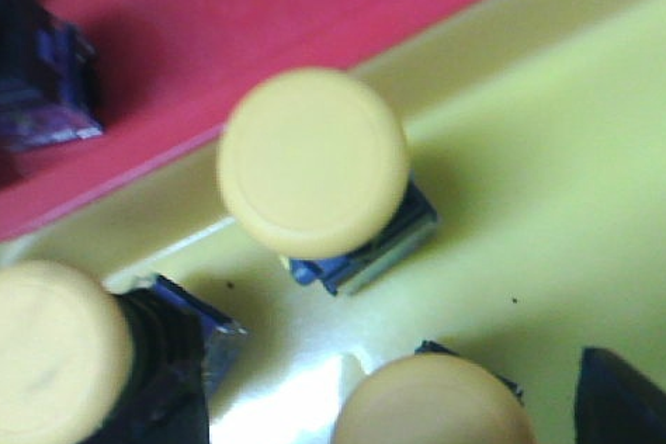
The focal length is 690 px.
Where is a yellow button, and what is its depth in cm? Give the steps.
Location: (312, 155)
Endpoints: (246, 96), (379, 229)
Span in the image = sqrt((379 - 246)^2 + (229 - 96)^2) = 188 px
Actual span ≈ 3.9 cm
Distance from the camera = focal length * actual span / span in the image = 690 * 3.9 / 188 = 14.3 cm
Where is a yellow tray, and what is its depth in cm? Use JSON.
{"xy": [624, 129], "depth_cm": 21.0}
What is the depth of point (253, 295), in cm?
21.1
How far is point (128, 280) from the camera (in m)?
0.216
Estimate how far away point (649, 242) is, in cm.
20.3
